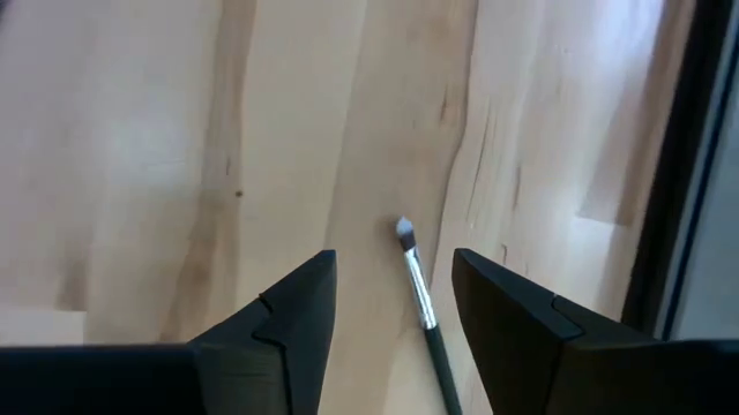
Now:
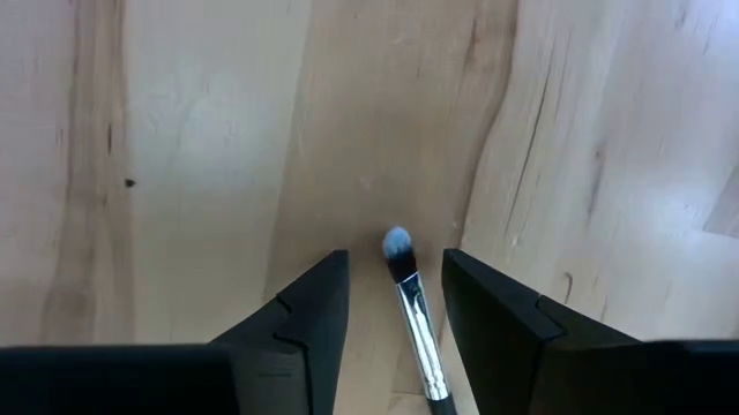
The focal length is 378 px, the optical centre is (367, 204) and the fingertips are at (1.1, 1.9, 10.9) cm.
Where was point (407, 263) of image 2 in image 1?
[410, 239]
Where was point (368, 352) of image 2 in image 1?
[387, 300]
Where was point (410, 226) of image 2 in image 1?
[410, 215]
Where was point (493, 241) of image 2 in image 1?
[459, 225]
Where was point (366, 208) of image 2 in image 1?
[383, 203]
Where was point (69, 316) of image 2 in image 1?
[193, 285]
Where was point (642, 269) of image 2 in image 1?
[547, 242]
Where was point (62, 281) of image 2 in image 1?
[193, 260]
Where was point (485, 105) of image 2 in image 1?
[451, 143]
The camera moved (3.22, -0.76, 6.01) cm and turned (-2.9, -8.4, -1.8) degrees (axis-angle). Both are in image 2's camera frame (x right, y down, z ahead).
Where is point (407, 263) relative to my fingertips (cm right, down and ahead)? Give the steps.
Same point in image 1: (410, 239)
Lens distortion: small
Corrected for the turn = (410, 239) rotated by (2.9, 8.4, 1.8) degrees = (466, 223)
Shift in x = 466 − 407 = 59 px
Pixels from centre = 466 − 367 = 99 px
Depth = (focal length × move right − pixels from centre × move ahead) ÷ shift = (378 × 3.22 − 99 × 6.01) ÷ 59 = (1217.16 − 594.99) ÷ 59 = 622.17 ÷ 59 = 10.5 cm
Right of the camera = (x − centre x) × depth ÷ focal length = (407 − 367) × 10.5 ÷ 378 = 1.1 cm
Down from the camera = (y − centre y) × depth ÷ focal length = (263 − 204) × 10.5 ÷ 378 = 1.6 cm
From the fingertips = (right, down, depth) − fingertips = (1.1, 1.6, 10.5) − (1.1, 1.9, 10.9) = (0.0, -0.3, -0.4) cm
Between the fingers? yes
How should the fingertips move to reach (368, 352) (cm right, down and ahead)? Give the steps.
Same point in image 1: (387, 300)
Lens distortion: small
Corrected for the turn = (387, 300) rotated by (2.9, 8.4, 1.8) degrees = (440, 283)
Shift in x = 440 − 368 = 72 px
Pixels from centre = 440 − 367 = 73 px
Depth = (focal length × move right − pixels from centre × move ahead) ÷ shift = (378 × 3.22 − 73 × 6.01) ÷ 72 = (1217.16 − 438.73) ÷ 72 = 778.43 ÷ 72 = 10.8 cm
Right of the camera = (x − centre x) × depth ÷ focal length = (368 − 367) × 10.8 ÷ 378 = 0.0 cm
Down from the camera = (y − centre y) × depth ÷ focal length = (352 − 204) × 10.8 ÷ 378 = 4.2 cm
From the fingertips = (right, down, depth) − fingertips = (0.0, 4.2, 10.8) − (1.1, 1.9, 10.9) = (-1.1, 2.3, -0.1) cm
Between the fingers? no
